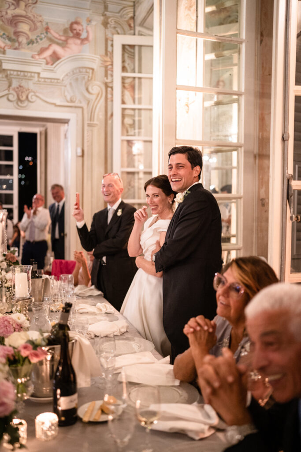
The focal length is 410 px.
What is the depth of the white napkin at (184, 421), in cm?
111.9
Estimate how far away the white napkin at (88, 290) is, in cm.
310.2
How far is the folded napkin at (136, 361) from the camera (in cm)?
159.6
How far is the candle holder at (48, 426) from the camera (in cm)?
110.8
